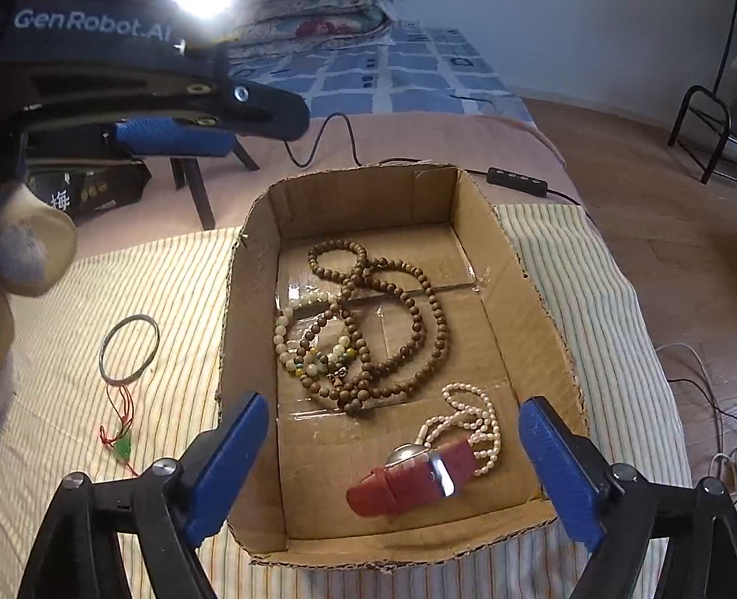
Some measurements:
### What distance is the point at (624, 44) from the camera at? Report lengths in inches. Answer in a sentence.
It's 39.5 inches away.

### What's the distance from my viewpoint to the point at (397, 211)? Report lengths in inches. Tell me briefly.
11.9 inches, roughly.

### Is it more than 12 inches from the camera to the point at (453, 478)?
no

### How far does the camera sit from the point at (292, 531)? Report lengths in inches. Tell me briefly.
About 6.8 inches from the camera.

